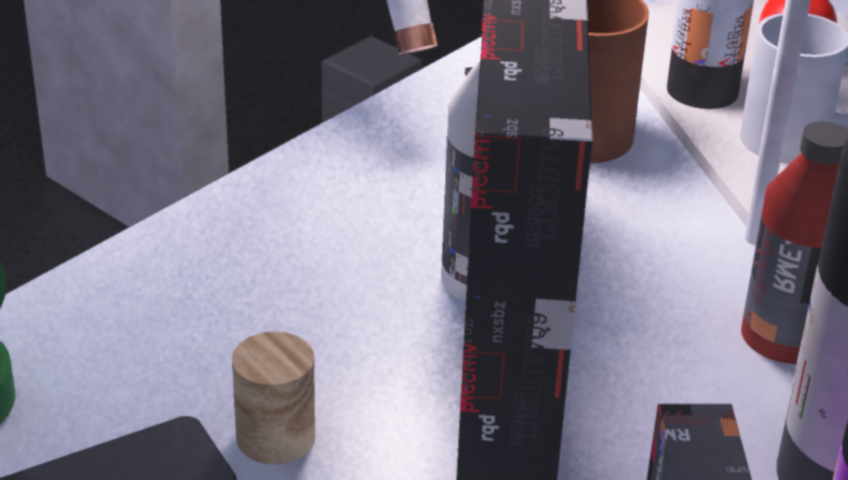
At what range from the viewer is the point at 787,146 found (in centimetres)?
127.5

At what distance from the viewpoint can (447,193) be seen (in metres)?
1.121

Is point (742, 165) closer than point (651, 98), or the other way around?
point (742, 165)

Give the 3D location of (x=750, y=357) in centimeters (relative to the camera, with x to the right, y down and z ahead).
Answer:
(22.0, 7.9, 111.1)

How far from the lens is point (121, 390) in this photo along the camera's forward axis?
106.7 cm

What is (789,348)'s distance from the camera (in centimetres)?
110.0

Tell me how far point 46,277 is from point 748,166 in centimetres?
53.8

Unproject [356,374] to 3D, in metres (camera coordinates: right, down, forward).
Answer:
(-0.044, 0.089, 1.086)

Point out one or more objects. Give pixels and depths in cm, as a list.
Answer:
- bottle (791, 245): 105.5 cm

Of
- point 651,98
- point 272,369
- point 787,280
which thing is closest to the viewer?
point 272,369

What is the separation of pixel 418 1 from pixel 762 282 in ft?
1.151

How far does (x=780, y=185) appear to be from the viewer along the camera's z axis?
1056 mm

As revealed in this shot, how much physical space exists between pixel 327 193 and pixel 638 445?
0.343 metres

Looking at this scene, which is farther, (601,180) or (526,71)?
(601,180)

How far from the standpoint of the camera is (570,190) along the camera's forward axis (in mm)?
807

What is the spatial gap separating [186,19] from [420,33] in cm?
101.2

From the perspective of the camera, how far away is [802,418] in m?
0.971

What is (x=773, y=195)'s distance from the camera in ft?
3.473
